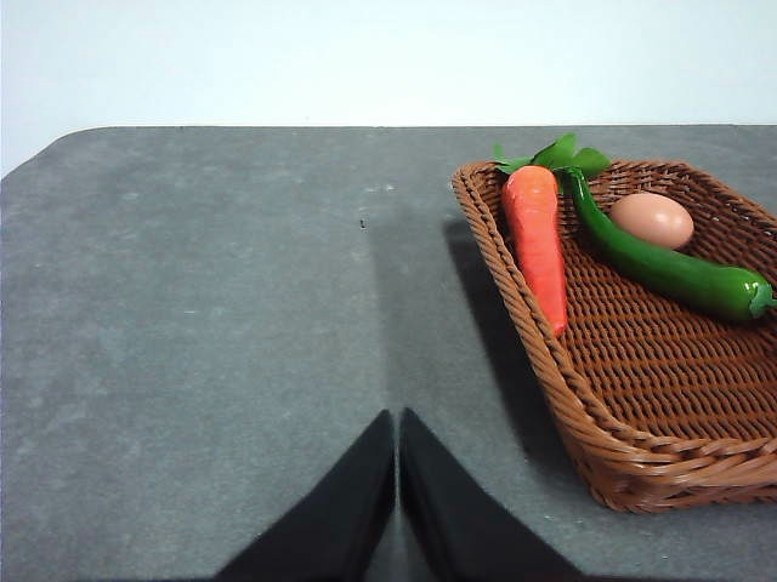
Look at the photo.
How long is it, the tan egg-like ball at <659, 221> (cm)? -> 5.8cm.
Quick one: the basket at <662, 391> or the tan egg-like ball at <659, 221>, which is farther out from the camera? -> The tan egg-like ball.
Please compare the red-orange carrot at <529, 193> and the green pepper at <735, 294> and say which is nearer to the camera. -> The green pepper.
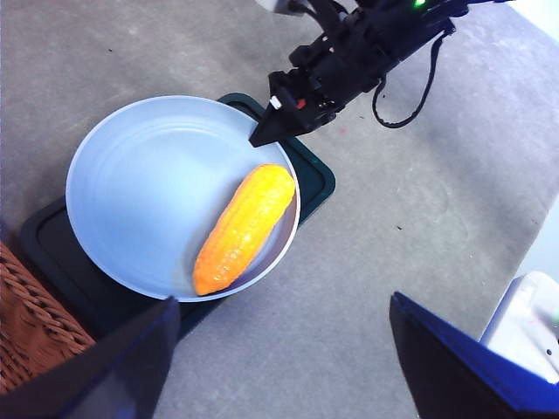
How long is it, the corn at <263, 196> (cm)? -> 13.6cm.
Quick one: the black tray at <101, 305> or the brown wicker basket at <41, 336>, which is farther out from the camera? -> The black tray.
